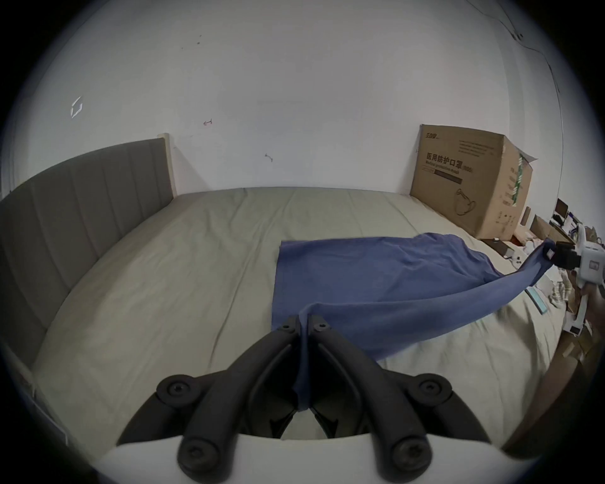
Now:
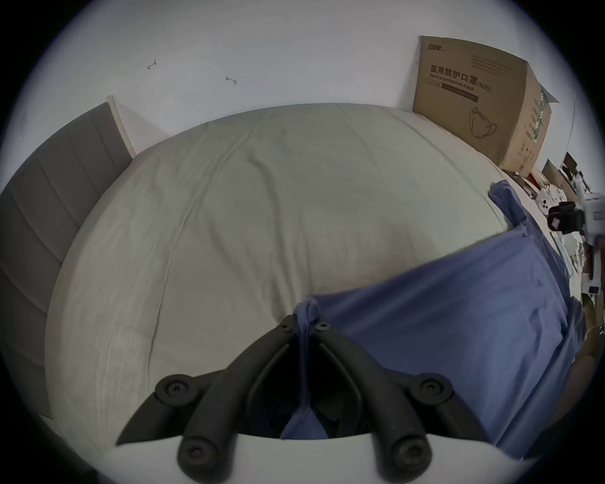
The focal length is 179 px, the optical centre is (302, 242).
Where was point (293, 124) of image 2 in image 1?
[314, 209]
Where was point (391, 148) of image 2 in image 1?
[379, 234]
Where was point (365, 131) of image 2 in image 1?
[364, 219]
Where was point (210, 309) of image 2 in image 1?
[268, 311]
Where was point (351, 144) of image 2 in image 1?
[353, 230]
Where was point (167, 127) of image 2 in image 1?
[210, 180]
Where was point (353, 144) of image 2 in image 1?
[353, 231]
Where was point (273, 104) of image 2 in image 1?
[298, 184]
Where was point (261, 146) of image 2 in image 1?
[293, 225]
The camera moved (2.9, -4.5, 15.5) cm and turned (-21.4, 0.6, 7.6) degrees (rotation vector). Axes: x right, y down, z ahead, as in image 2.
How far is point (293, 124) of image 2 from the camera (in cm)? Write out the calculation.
Same point in image 1: (314, 209)
Lens distortion: too large to triangulate
Estimated depth ≈ 40.0 cm
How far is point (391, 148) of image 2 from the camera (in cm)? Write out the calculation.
Same point in image 1: (379, 234)
Lens distortion: too large to triangulate
Estimated depth ≈ 30.1 cm
